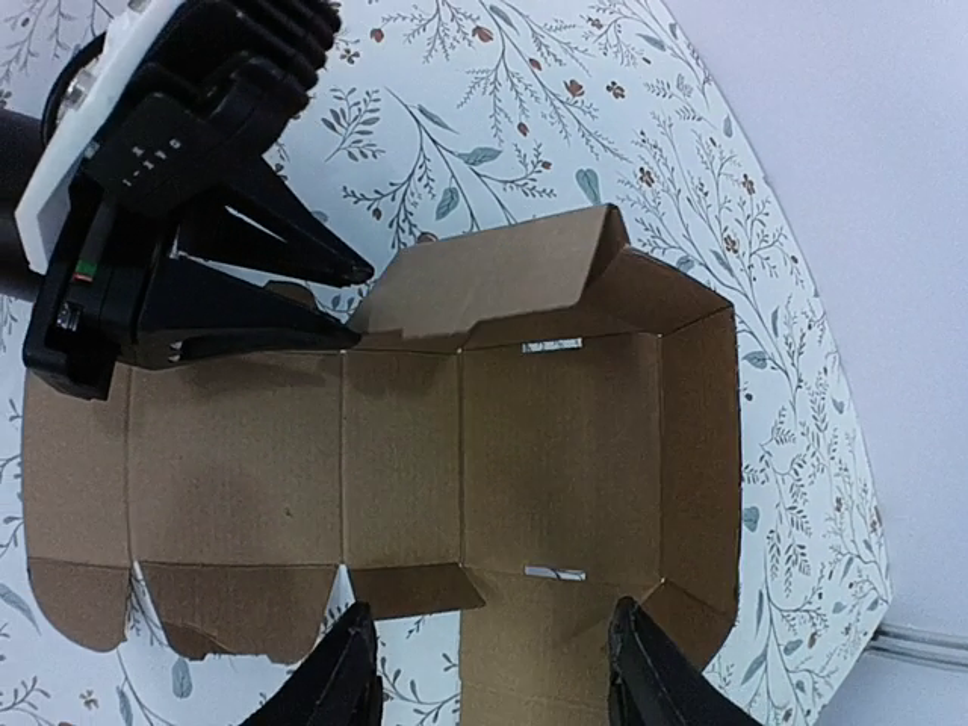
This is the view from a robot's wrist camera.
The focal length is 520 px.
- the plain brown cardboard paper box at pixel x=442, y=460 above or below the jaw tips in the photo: above
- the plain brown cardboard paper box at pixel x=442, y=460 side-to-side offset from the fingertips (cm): left by 2.2
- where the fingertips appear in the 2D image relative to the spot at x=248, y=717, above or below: above
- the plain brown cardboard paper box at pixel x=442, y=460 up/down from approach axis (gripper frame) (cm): down by 6.3
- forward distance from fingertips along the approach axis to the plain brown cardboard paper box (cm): 14.5
